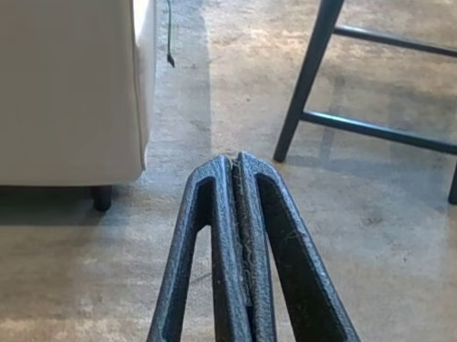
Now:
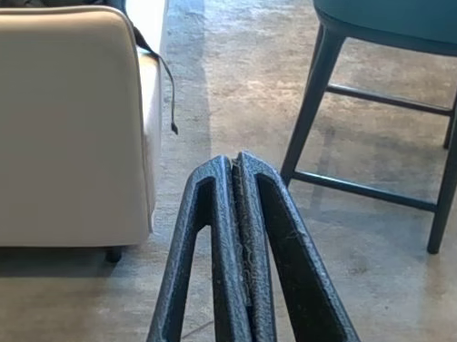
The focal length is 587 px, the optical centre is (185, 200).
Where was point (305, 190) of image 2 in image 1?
[314, 138]
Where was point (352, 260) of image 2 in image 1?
[365, 210]
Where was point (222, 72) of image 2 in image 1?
[222, 21]
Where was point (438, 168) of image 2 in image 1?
out of view
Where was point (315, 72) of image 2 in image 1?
out of view
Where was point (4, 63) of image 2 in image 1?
out of view
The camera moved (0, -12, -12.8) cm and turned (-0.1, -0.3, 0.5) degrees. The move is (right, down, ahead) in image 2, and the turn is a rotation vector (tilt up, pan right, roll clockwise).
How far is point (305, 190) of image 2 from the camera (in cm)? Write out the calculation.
Match in image 1: (314, 138)
Lens distortion: small
With the camera's turn undone = (314, 138) rotated by (0.1, 0.3, -0.5) degrees = (317, 136)
Parallax in y = 136 − 190 = -54 px
Pixels from centre = 136 − 200 = -64 px
Depth = (focal length × move down − pixels from centre × move ahead) ÷ parallax = (587 × (-12) − (-64) × (-12.8)) ÷ (-54) = (-7044 − 819.2) ÷ (-54) = -7863.2 ÷ (-54) = 145.6 cm
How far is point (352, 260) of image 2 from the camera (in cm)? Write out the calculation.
Match in image 1: (365, 210)
Lens distortion: small
With the camera's turn undone = (365, 210) rotated by (0.1, 0.3, -0.5) degrees = (368, 207)
Parallax in y = 207 − 260 = -53 px
Pixels from centre = 207 − 200 = 7 px
Depth = (focal length × move down − pixels from centre × move ahead) ÷ parallax = (587 × (-12) − 7 × (-12.8)) ÷ (-53) = (-7044 − (-89.6)) ÷ (-53) = -6954.4 ÷ (-53) = 131.2 cm
